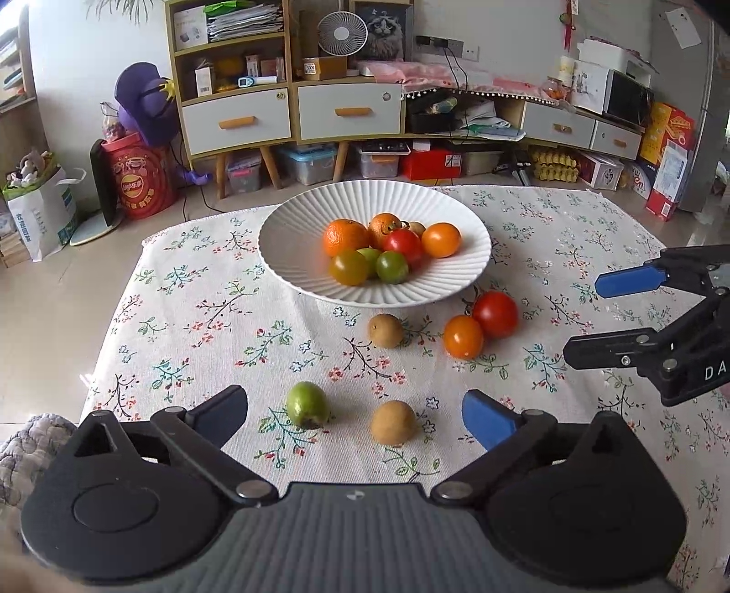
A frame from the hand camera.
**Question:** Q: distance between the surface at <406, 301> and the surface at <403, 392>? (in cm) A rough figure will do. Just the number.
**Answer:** 6

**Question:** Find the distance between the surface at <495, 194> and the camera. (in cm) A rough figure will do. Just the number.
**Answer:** 44

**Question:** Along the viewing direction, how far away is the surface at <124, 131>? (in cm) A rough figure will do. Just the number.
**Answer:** 91

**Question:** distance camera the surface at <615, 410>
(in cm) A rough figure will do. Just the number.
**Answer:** 20

